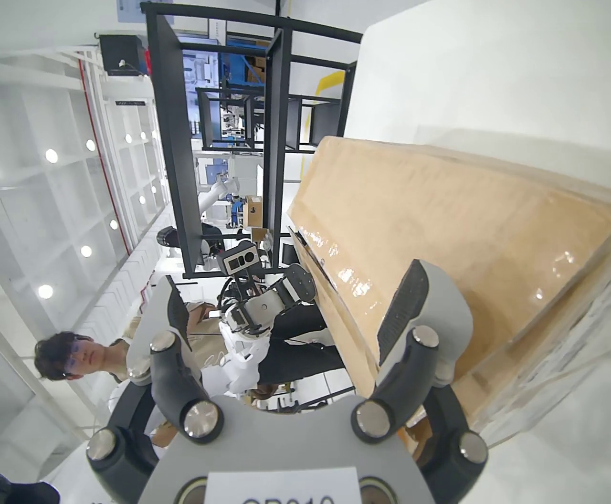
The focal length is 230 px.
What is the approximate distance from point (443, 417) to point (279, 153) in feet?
2.575

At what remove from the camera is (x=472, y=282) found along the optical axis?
9.7 cm

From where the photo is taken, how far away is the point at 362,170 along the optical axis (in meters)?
0.198

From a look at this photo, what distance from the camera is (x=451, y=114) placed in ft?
0.964

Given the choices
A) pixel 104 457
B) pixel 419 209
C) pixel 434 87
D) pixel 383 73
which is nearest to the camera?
pixel 104 457

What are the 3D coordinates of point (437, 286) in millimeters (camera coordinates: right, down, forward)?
(47, 14, 78)

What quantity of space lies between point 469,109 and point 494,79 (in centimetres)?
3.8

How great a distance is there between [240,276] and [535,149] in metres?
0.396

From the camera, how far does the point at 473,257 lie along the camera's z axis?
3.93 inches

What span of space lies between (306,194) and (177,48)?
823 millimetres

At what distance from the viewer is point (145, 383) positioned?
0.230 ft

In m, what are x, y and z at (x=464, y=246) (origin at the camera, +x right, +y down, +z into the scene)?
(0.075, 0.001, 0.104)

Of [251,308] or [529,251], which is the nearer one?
[529,251]

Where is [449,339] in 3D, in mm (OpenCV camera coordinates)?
(47, 30, 72)

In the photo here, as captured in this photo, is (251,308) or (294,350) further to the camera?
(294,350)

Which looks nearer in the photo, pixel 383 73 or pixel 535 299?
pixel 535 299

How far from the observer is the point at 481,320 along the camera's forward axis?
9.9cm

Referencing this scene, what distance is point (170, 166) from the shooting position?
685 mm

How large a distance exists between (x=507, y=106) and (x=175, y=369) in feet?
1.143

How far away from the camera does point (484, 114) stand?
9.81 inches

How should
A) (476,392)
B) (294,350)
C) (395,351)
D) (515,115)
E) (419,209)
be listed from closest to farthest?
(395,351) → (476,392) → (419,209) → (515,115) → (294,350)

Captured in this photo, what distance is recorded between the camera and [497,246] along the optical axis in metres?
0.092

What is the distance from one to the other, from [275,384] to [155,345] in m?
1.033
